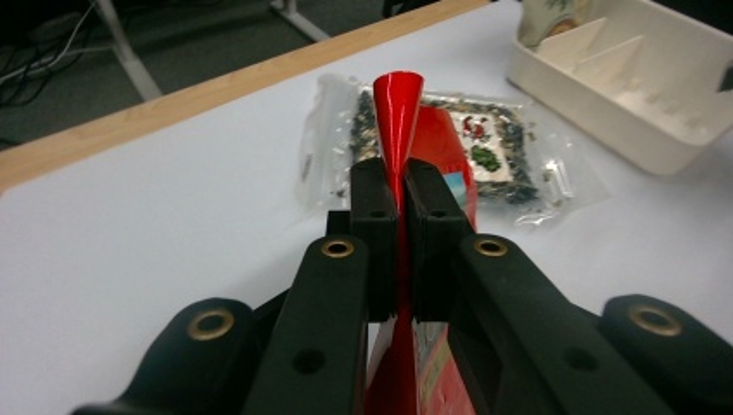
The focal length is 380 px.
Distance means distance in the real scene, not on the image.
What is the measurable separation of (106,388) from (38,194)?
7.26 inches

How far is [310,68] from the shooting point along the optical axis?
46.7cm

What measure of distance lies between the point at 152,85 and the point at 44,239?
133.4cm

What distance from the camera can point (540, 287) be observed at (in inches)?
2.46

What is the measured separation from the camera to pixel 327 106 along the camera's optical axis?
388 millimetres

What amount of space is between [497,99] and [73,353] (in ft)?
1.424

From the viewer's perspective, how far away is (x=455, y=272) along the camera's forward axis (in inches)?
3.05

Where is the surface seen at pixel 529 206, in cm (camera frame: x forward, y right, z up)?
(32.2, 14.2, 0.0)

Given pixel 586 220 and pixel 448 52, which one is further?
pixel 448 52

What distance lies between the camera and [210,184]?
328 millimetres

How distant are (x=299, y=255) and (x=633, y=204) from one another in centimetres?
31.5

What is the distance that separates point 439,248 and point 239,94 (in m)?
0.389

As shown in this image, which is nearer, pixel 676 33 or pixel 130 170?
pixel 130 170

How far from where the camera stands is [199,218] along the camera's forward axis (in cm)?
30.4

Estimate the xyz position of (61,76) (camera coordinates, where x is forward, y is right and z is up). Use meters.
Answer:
(1.443, -1.179, 0.505)

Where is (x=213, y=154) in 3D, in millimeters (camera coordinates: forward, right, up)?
(349, -141, 49)

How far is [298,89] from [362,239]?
1.229 feet

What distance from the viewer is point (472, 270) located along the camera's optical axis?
0.068m

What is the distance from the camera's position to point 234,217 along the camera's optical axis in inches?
12.14

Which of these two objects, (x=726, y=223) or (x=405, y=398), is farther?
(x=726, y=223)

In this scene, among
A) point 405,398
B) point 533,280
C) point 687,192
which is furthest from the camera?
point 687,192

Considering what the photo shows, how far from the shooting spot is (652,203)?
14.05 inches

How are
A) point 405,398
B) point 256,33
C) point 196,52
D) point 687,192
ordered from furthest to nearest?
point 256,33
point 196,52
point 687,192
point 405,398
